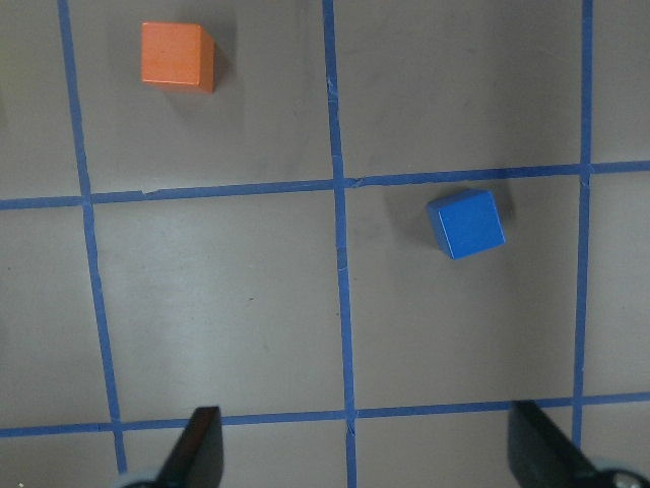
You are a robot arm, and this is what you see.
Query: Hand frame: the blue block's up/down offset from the tool axis? Give it in cm.
Result: Looks like 5.3 cm up.
Query: How much more forward travel do the fingers need to be level with the blue block? Give it in cm.
Result: Something like 25.7 cm.
Query: Tell me the sideways distance I'd have to cover to line up with the blue block. Give it in cm.
Result: Roughly 10.8 cm to the right.
